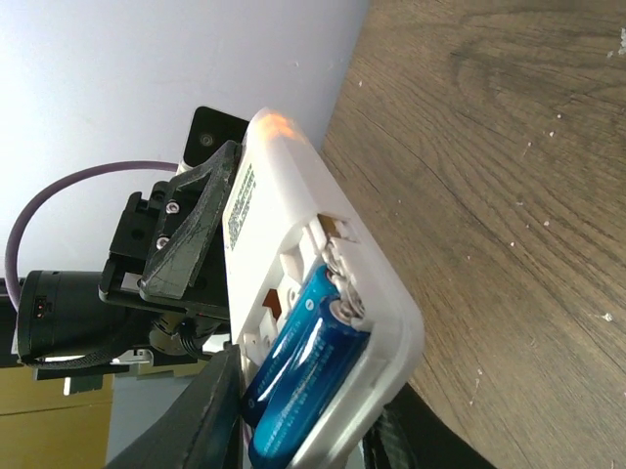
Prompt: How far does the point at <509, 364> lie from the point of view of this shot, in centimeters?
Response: The point at <509, 364> sits about 28 centimetres away.

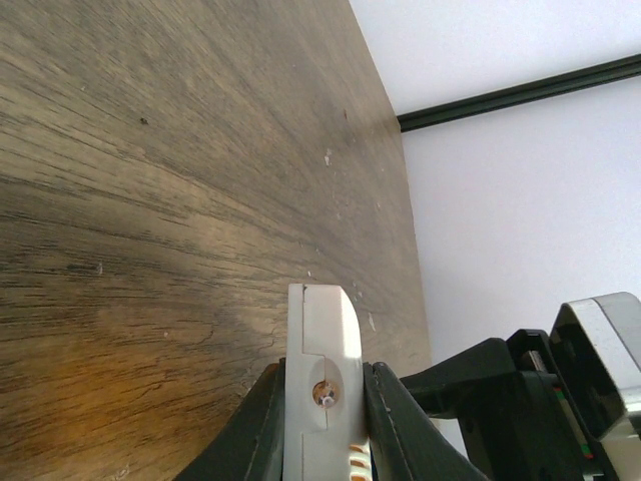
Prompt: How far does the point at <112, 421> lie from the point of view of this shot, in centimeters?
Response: The point at <112, 421> sits about 10 centimetres away.

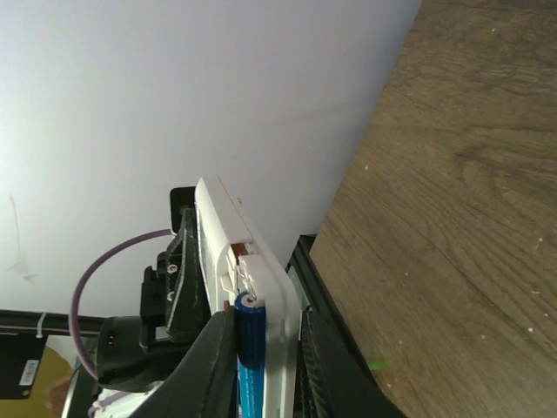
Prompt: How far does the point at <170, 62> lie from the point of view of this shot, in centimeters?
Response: The point at <170, 62> sits about 50 centimetres away.

